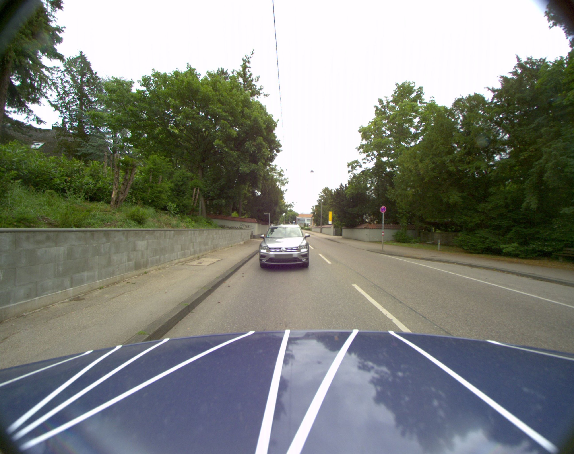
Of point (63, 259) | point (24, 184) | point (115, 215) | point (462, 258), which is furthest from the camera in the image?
point (462, 258)

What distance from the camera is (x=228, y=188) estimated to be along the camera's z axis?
60.3ft

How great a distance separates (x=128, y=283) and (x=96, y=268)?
1.00 meters

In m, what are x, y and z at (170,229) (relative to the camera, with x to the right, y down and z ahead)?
(-5.39, 0.01, 9.23)

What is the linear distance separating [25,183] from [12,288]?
18.1 feet

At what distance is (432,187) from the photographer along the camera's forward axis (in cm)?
1344

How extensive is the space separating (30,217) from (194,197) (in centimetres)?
975

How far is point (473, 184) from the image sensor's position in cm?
1217

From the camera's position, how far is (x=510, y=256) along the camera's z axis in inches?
437

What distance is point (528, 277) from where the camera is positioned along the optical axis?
706 cm

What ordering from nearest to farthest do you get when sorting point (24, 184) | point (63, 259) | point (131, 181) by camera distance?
point (63, 259)
point (24, 184)
point (131, 181)

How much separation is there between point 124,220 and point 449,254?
1702cm

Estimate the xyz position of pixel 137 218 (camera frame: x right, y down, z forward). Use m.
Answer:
(-5.36, -0.37, 7.17)

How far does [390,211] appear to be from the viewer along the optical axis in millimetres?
24427

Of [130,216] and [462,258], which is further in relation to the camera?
[462,258]

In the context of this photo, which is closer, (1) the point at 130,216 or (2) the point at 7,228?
(2) the point at 7,228

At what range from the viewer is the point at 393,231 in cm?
2239

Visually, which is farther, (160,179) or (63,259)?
(160,179)

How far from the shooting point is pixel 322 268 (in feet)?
26.1

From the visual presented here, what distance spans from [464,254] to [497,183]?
4533 millimetres

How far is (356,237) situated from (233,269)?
2057 cm

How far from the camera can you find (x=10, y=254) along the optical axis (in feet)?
9.28

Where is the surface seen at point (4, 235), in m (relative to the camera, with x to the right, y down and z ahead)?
(-5.01, 0.10, 3.56)
